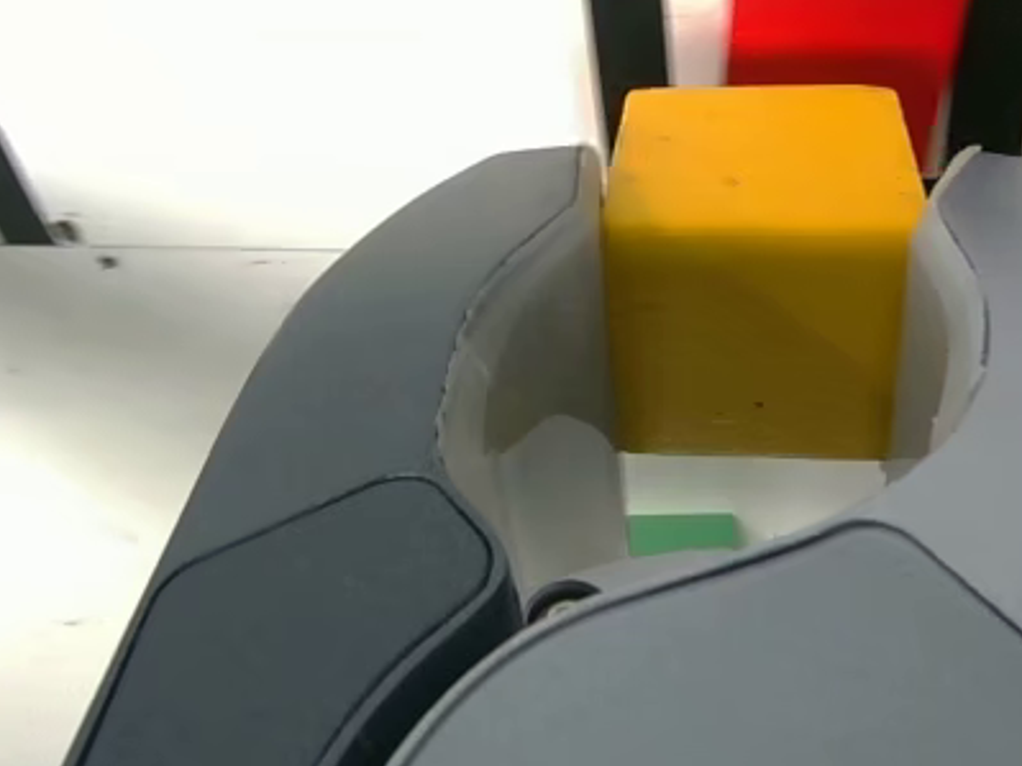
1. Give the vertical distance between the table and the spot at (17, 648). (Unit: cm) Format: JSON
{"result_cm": 0.0}
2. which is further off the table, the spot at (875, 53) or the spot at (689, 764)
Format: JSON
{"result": "spot at (689, 764)"}
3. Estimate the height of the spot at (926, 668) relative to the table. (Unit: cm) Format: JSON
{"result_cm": 17.6}
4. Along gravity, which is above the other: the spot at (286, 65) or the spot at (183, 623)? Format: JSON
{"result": "spot at (183, 623)"}
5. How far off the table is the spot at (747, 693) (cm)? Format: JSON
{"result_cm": 17.9}
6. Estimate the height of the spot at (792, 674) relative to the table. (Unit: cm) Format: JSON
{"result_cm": 17.7}
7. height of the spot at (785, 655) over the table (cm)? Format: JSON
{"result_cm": 17.6}
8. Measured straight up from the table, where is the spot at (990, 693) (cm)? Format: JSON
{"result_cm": 17.7}
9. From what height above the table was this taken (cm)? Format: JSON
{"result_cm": 21.0}
